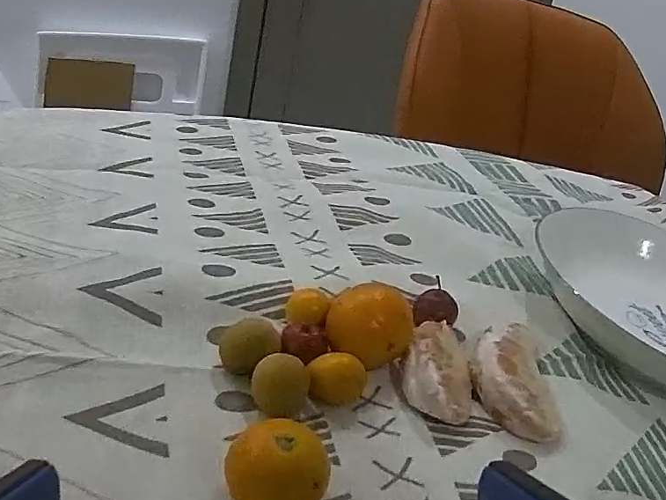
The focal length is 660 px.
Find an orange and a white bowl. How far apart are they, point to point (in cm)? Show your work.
Orange: pixel (275, 464), depth ≈ 22.4 cm
White bowl: pixel (662, 305), depth ≈ 42.2 cm
Offset in the image plane ≈ 29.3 cm
Depth offset = 42.2 - 22.4 = 19.8 cm
Straight-line distance = sqrt(offset in the image plane^2 + depth offset^2) = sqrt(29.3^2 + 19.8^2) = 35.4 cm
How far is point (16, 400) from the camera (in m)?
0.26
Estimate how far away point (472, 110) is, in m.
0.82
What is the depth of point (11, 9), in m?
1.54
